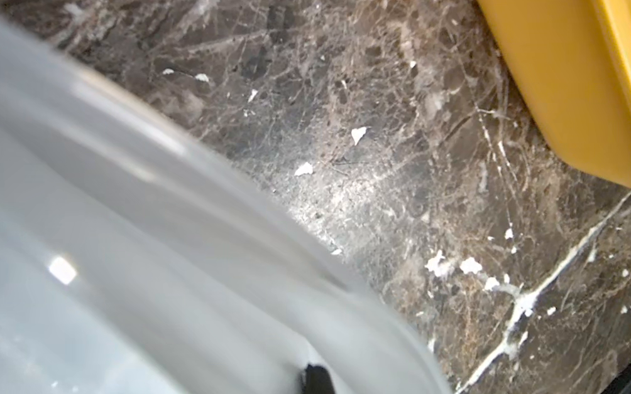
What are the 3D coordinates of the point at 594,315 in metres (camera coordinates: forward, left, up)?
(0.292, -0.180, -0.070)

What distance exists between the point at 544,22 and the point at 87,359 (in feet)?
0.680

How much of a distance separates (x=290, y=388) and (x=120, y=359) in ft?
0.352

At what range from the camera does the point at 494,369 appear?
264mm

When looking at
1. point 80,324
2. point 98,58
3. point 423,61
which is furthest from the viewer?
point 423,61

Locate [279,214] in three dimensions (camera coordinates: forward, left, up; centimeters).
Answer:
(17.8, 1.5, -0.6)

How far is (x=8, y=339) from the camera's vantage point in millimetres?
148

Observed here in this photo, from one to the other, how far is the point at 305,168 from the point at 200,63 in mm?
59

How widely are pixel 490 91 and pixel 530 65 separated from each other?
2.8 centimetres

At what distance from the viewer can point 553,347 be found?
28.3 centimetres

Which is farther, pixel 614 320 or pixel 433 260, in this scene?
pixel 614 320

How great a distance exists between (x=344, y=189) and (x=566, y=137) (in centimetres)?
10.5

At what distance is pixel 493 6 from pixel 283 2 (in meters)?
0.088

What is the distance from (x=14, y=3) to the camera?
120 mm

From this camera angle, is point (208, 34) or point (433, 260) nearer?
point (208, 34)

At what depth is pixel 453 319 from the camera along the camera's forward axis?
0.238m

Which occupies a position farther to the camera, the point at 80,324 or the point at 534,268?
the point at 534,268

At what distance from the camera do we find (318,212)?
18.5cm

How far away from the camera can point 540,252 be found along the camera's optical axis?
254 millimetres

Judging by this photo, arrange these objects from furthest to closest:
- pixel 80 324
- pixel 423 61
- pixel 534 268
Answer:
pixel 534 268, pixel 423 61, pixel 80 324

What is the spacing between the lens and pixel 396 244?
208 millimetres

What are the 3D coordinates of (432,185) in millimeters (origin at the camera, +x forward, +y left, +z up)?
(208, -56, 6)

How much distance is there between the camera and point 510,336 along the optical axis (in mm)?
262
